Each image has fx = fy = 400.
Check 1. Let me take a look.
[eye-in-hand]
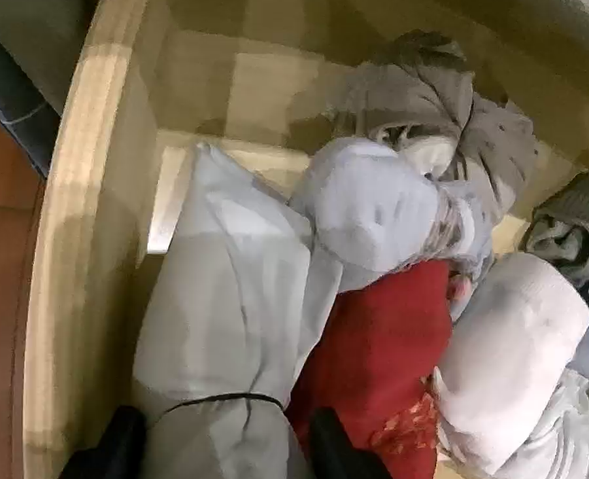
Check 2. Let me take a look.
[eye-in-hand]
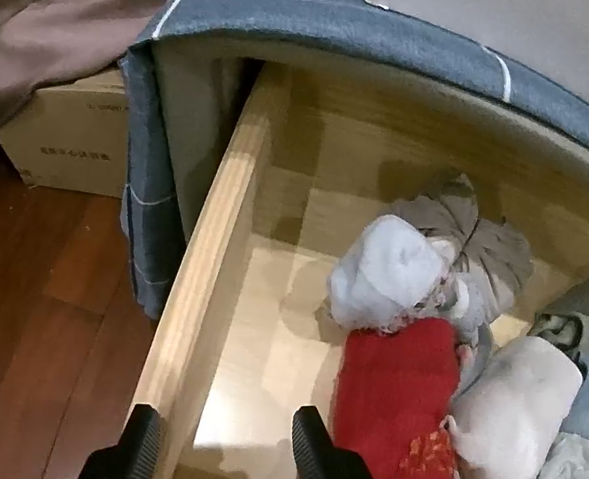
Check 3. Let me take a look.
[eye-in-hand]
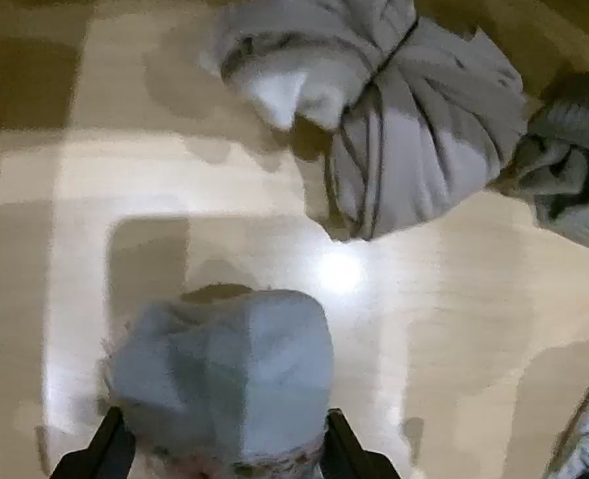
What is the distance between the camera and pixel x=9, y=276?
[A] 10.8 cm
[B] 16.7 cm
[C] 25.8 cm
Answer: A
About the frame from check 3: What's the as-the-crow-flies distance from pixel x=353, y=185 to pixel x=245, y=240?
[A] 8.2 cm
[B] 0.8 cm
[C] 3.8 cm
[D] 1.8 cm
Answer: C
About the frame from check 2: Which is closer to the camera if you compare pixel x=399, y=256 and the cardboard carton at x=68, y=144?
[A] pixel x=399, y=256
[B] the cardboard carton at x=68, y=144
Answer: A
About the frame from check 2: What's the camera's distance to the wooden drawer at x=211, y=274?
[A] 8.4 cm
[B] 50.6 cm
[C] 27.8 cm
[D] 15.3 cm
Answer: D
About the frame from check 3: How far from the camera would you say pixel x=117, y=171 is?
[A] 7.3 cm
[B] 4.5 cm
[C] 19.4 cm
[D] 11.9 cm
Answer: D
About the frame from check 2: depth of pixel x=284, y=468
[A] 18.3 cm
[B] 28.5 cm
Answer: A
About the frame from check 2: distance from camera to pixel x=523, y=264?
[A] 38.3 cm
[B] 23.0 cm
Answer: B
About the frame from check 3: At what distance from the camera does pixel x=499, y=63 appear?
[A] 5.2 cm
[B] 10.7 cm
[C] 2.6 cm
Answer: B
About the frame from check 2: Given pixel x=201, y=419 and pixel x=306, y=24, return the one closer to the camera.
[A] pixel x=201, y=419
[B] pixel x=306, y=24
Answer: B
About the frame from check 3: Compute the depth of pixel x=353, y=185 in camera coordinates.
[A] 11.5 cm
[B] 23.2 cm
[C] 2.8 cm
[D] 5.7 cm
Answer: A
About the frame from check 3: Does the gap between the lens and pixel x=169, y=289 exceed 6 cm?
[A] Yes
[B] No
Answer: A
